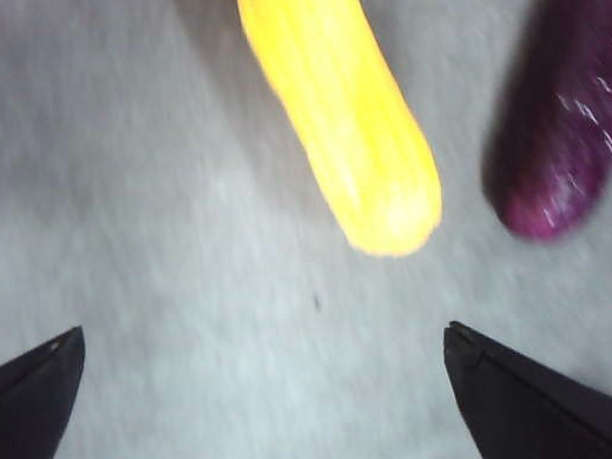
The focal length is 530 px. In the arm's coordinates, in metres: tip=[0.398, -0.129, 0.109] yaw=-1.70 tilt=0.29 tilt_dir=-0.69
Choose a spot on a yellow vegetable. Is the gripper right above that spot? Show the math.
Yellow vegetable: at (339, 103)
Spot straight below the gripper: (229, 272)
Offset right in the image: about 0.037 m
Offset up in the image: about 0.066 m
Image right, in the arm's axes = (cos(yaw), sin(yaw)) = (cos(-1.70), sin(-1.70)) = (-0.129, -0.992)
Image up, in the arm's axes = (-sin(yaw), cos(yaw)) = (0.992, -0.129)
Move = offset right * image right + offset up * image up = 0.037 * (-0.129, -0.992) + 0.066 * (0.992, -0.129) = (0.061, -0.045) m
New position = tip + move = (0.398, -0.129) + (0.061, -0.045) = (0.459, -0.174) m
Distance to move = sqrt(0.061^2 + (-0.045)^2) = 0.076 m
Lined up (within 0.02 m)? 0.076 >= 0.02, so no
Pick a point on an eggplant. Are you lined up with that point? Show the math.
Eggplant: at (570, 128)
Spot straight below the gripper: (229, 272)
Offset right in the image: about 0.131 m
Offset up in the image: about 0.057 m
Image right, in the arm's axes = (cos(yaw), sin(yaw)) = (cos(-1.70), sin(-1.70)) = (-0.129, -0.992)
Image up, in the arm's axes = (-sin(yaw), cos(yaw)) = (0.992, -0.129)
Move = offset right * image right + offset up * image up = 0.131 * (-0.129, -0.992) + 0.057 * (0.992, -0.129) = (0.040, -0.137) m
New position = tip + move = (0.398, -0.129) + (0.040, -0.137) = (0.438, -0.266) m
Distance to move = sqrt(0.040^2 + (-0.137)^2) = 0.143 m
Lined up (within 0.02 m)? 0.143 >= 0.02, so no
